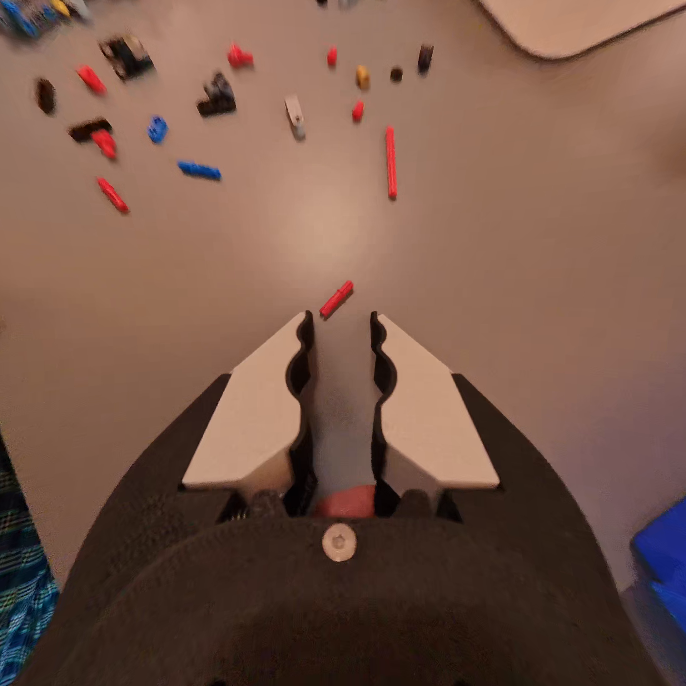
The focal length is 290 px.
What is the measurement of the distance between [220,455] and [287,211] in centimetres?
14.6

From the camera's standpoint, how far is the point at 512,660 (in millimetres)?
38

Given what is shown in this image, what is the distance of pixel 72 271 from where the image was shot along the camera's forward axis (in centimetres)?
16.0

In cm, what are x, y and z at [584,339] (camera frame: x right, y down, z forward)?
(13.1, -0.2, 15.6)

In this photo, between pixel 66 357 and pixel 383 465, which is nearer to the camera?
pixel 383 465

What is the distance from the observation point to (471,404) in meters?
0.082

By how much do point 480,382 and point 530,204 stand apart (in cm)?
11.3

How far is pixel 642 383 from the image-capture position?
15.2cm

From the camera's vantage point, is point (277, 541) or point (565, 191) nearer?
point (277, 541)

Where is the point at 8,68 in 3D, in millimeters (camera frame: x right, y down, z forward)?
(-217, -178, 187)

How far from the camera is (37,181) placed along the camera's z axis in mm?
171

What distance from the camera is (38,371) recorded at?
149 millimetres

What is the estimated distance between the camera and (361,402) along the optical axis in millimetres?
148

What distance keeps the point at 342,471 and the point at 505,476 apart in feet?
0.301

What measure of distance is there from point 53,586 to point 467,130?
0.375 meters

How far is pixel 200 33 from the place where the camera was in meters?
0.195

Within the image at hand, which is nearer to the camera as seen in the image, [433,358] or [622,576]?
[433,358]
